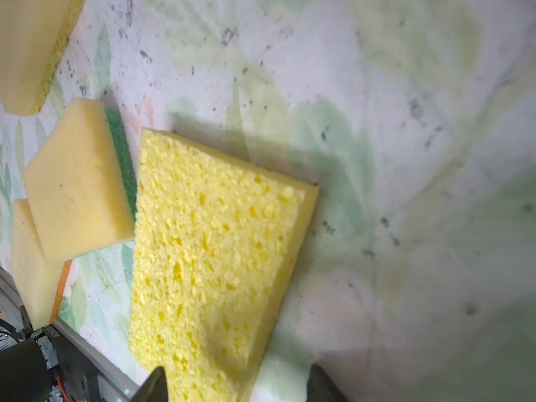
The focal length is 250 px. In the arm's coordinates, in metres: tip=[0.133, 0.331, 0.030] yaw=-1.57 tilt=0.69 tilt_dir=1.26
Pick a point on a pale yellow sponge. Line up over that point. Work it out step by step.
Pale yellow sponge: at (225, 214)
Going straight down, the gripper lands at: (240, 373)
Offset right in the picture ≈ -0.007 m
Offset up in the picture ≈ 0.057 m
Picture right, in the arm's axes = (cos(yaw), sin(yaw)) = (cos(-1.57), sin(-1.57)) = (0.001, -1.000)
Picture up, in the arm's axes = (-sin(yaw), cos(yaw)) = (1.000, 0.001)
Move = offset right * picture right + offset up * picture up = -0.007 * (0.001, -1.000) + 0.057 * (1.000, 0.001) = (0.057, 0.007) m
Goal = tip + move = (0.133, 0.331) + (0.057, 0.007) = (0.190, 0.338) m
Length of the move = sqrt(0.057^2 + 0.007^2) = 0.057 m
Lined up before moving (within 0.02 m)? 0.057 >= 0.02, so no
